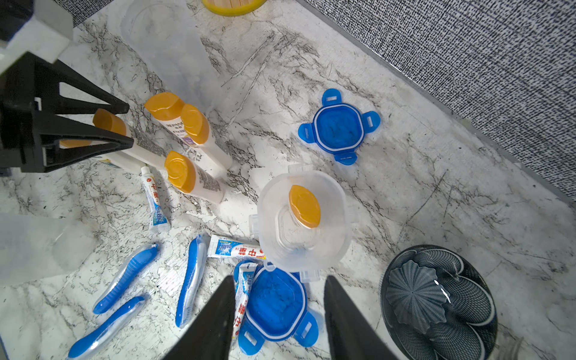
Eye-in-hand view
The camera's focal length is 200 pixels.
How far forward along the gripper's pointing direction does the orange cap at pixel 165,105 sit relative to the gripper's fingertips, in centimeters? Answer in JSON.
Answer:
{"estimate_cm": 17.1}
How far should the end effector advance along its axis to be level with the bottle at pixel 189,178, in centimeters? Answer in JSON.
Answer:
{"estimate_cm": 12.2}
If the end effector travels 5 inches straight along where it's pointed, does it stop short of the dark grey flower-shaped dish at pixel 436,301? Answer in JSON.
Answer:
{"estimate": false}
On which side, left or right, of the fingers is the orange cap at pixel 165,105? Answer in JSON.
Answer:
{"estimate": "left"}
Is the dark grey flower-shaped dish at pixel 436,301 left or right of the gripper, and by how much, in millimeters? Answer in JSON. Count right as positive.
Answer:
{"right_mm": 192}
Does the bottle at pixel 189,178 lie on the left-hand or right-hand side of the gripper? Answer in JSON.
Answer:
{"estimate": "left"}
